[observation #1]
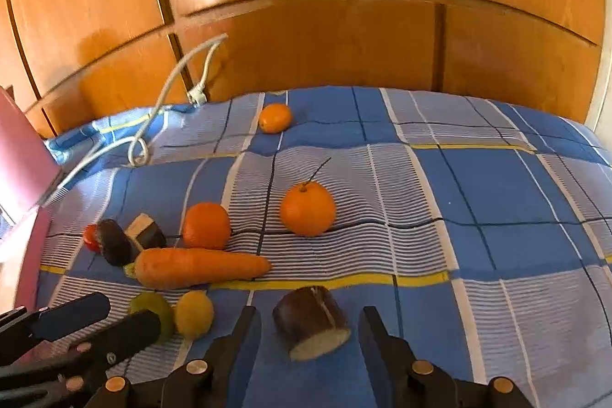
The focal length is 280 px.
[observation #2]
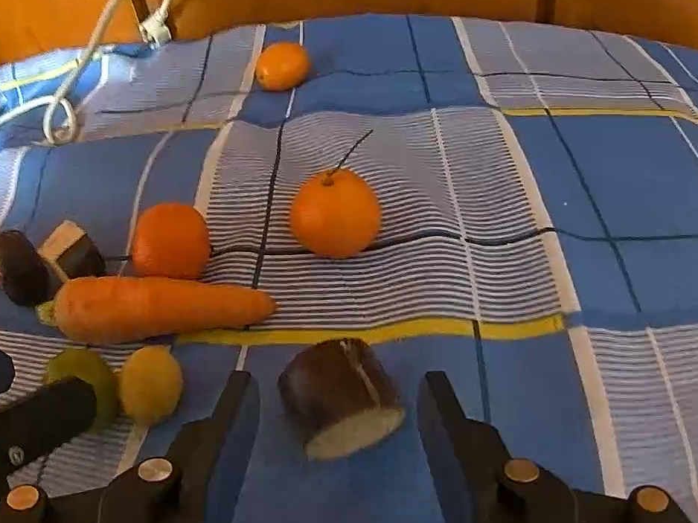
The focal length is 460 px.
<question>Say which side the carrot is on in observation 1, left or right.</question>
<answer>Left</answer>
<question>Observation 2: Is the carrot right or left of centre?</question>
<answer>Left</answer>
